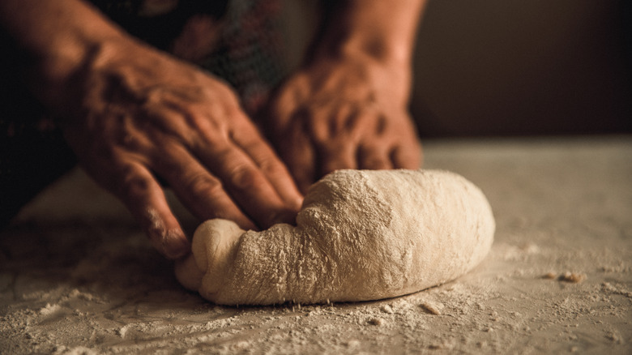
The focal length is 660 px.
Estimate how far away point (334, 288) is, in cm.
41.4
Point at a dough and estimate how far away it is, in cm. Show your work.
Position in the image: (348, 242)
Edge pixels: (176, 274), (492, 215)
Size in the image = sqrt((492 - 176)^2 + (274 - 215)^2) = 321 px
Physical size: about 20.5 cm
Depth = focal length * physical size / size in the image = 660 * 20.5 / 321 = 42.1 cm
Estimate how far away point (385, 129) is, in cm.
56.1
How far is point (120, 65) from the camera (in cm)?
52.2
